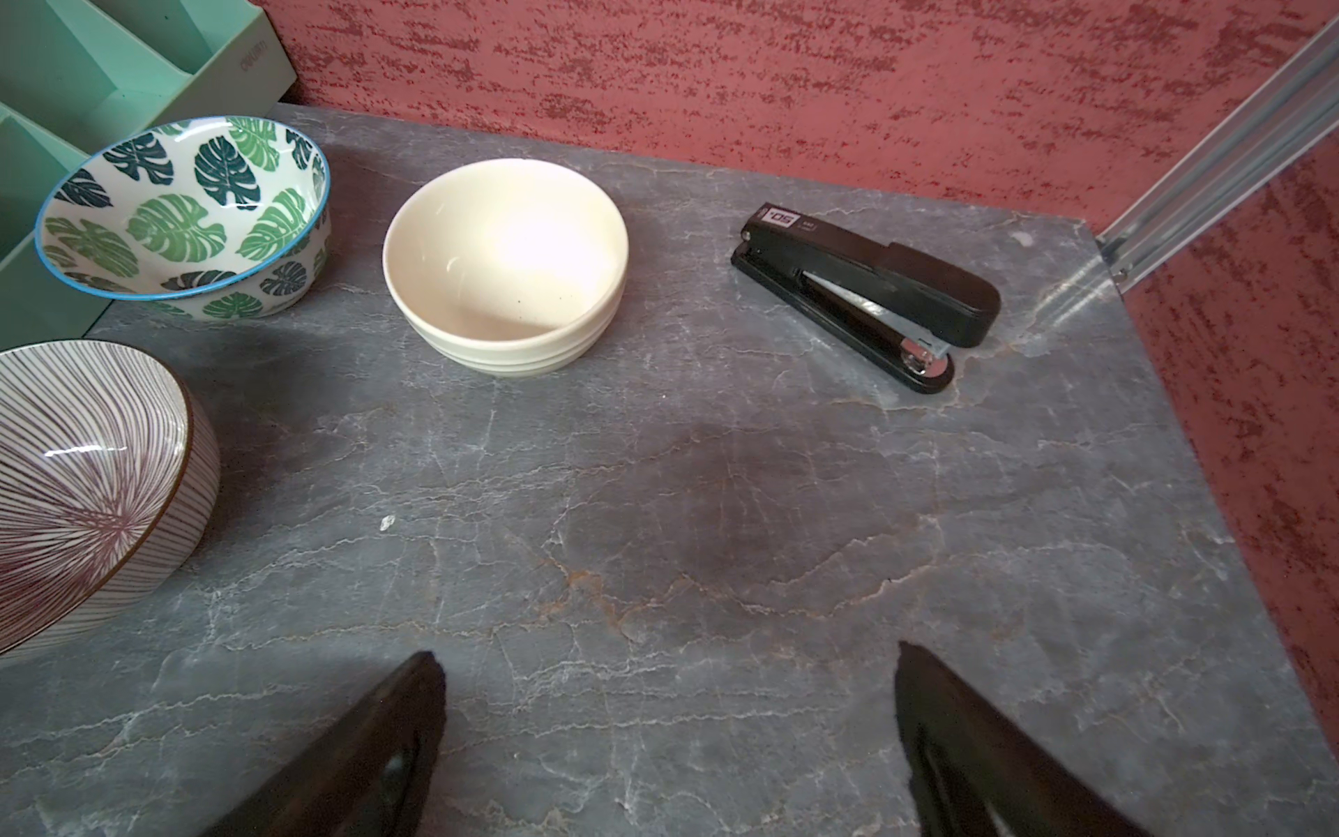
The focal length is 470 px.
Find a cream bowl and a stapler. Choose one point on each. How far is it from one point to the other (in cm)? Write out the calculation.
Cream bowl: pixel (504, 254), depth ≈ 27.2 cm
Stapler: pixel (904, 306), depth ≈ 25.7 cm
Gap in the image plane ≈ 22.6 cm
Depth gap = 27.2 - 25.7 = 1.5 cm
Distance = sqrt(gap in the image plane^2 + depth gap^2) = sqrt(22.6^2 + 1.5^2) = 22.6 cm
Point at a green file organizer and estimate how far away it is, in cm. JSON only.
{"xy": [109, 68], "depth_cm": 29.1}
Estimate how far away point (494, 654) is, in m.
0.202
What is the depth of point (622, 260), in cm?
22.6
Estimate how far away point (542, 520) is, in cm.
22.9
